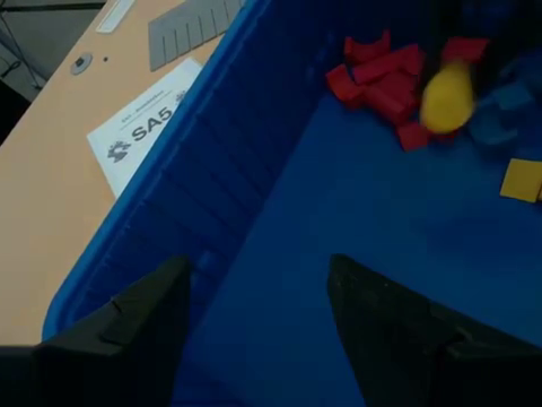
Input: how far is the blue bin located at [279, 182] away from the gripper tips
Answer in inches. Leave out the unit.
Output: 16.1
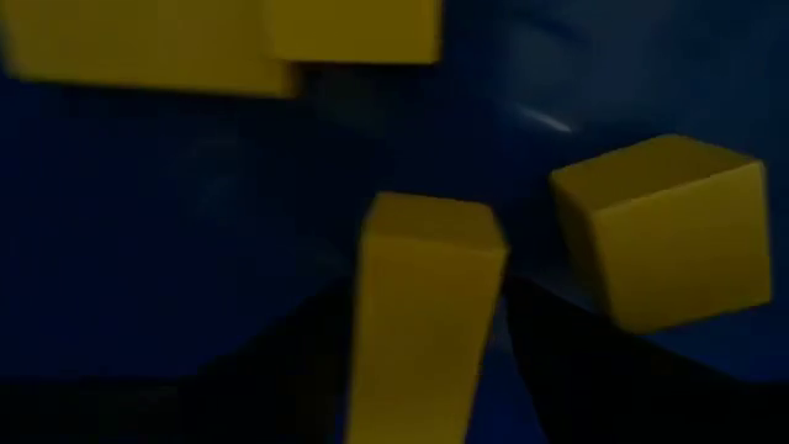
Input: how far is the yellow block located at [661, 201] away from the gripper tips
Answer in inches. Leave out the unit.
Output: 2.3
